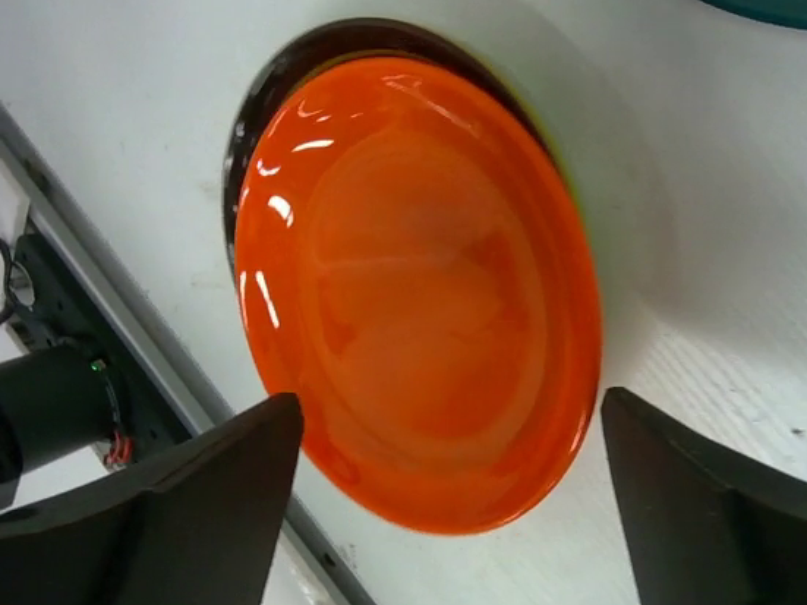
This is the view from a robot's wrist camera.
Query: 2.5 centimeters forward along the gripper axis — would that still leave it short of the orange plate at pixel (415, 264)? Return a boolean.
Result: True
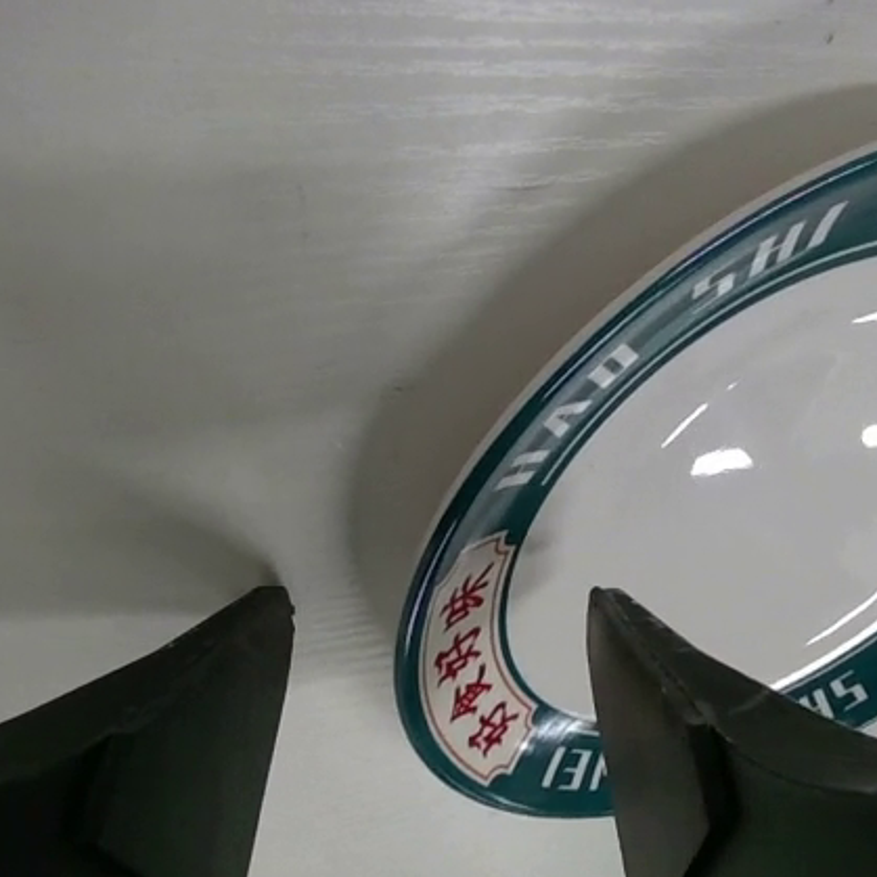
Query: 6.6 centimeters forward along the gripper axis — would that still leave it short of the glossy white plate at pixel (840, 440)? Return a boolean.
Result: False
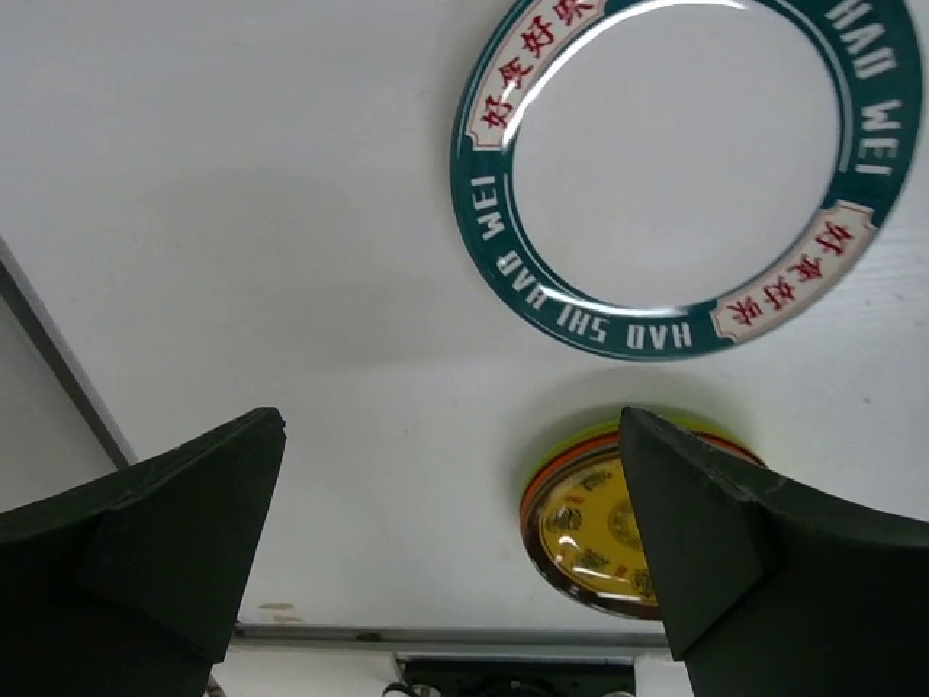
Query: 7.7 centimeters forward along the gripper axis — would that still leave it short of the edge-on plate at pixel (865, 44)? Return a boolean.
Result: True
